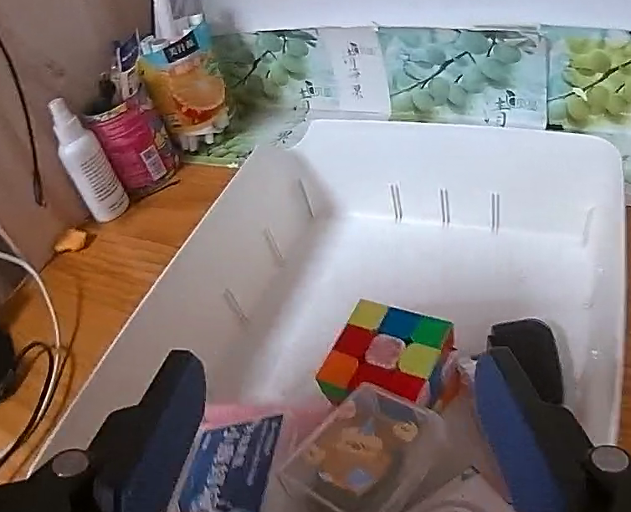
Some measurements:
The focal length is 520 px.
Operator: Check if the spot at pixel 492,304 is closer to camera than the spot at pixel 463,503. Reply YES or NO.
Robot: NO
Operator: At what distance from the camera does the spot at pixel 505,9 appear? Roughly is fine.
Robot: The depth is 38 centimeters.
Operator: Farther one, the spot at pixel 175,113 or the spot at pixel 433,418?
Robot: The spot at pixel 175,113 is further away.
Operator: Could you check if the spot at pixel 187,147 is closer to the camera than 90 centimeters? Reply YES or NO.
Robot: YES
Operator: Quick one: depth of the spot at pixel 148,43? Roughly is fine.
Robot: The depth is 46 centimeters.
Operator: If you measured straight from the spot at pixel 505,9 to the spot at pixel 492,304 with a ruler, what would you get? Roughly is fine.
Robot: It's about 25 centimeters.
